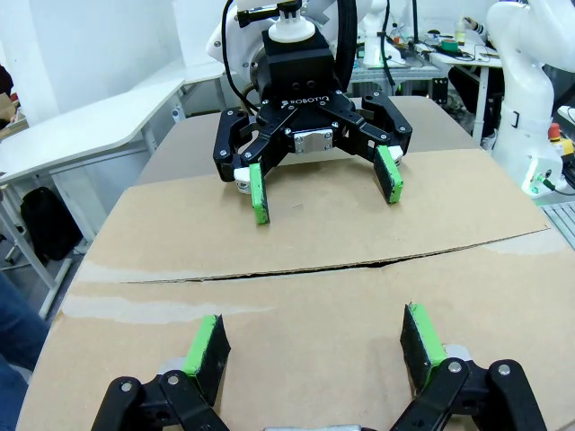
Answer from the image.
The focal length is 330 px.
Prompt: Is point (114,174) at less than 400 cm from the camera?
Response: Yes

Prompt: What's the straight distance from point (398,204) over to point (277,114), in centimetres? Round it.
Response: 12 cm

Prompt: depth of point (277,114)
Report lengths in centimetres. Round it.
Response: 25 cm

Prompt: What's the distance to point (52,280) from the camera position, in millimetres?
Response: 1452 mm

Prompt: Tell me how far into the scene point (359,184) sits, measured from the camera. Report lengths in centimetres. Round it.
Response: 25 cm

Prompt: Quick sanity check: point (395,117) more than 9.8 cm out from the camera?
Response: Yes

